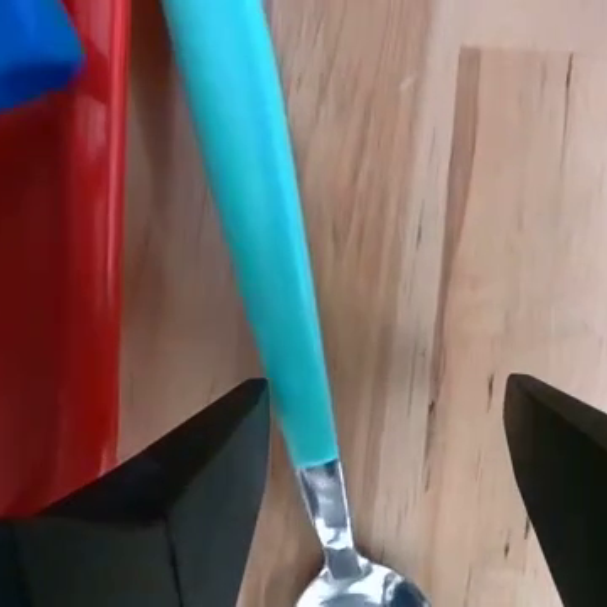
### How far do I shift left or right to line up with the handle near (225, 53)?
Maybe 30 millimetres left.

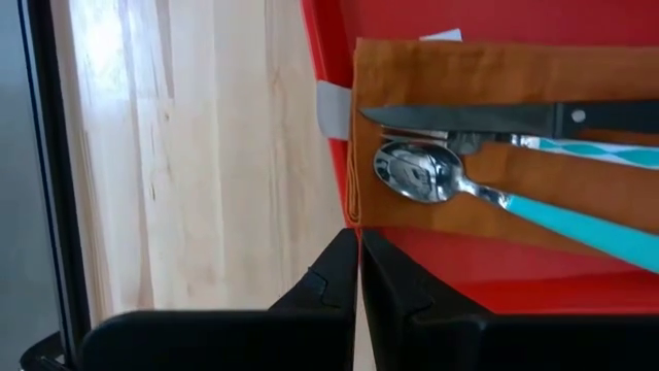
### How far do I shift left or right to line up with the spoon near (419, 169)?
Maybe 40 millimetres right.

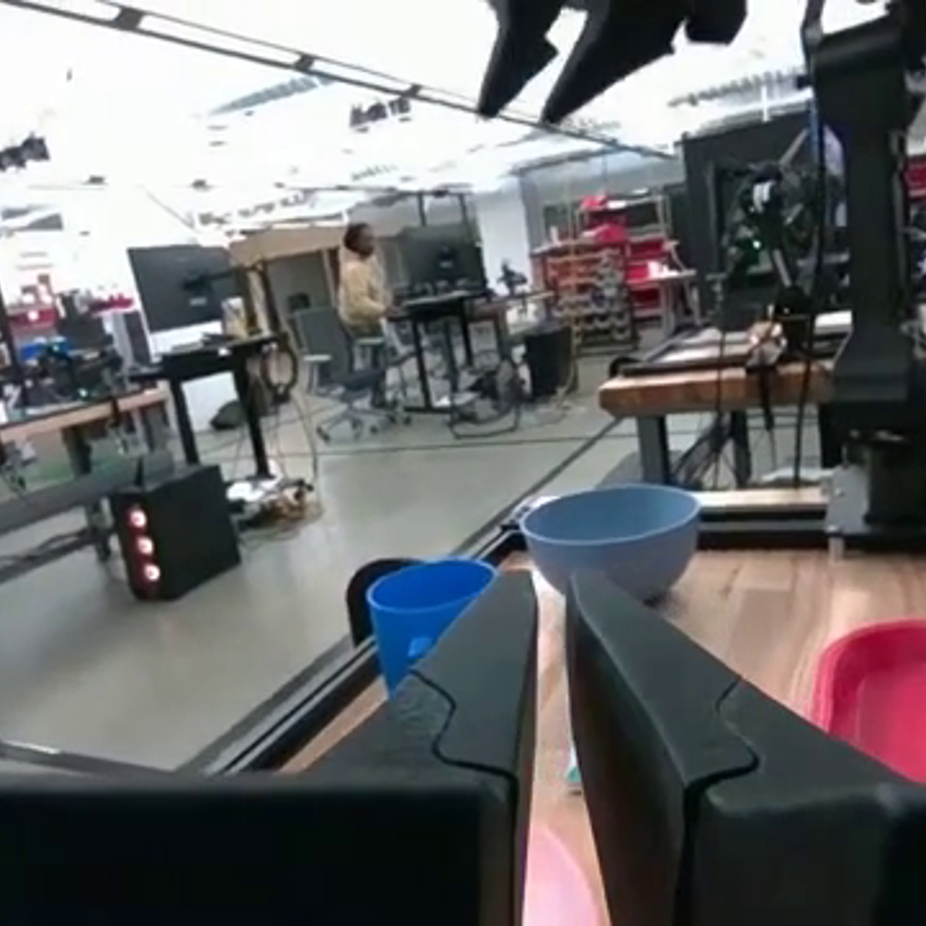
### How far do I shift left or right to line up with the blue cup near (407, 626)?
Maybe 59 millimetres left.

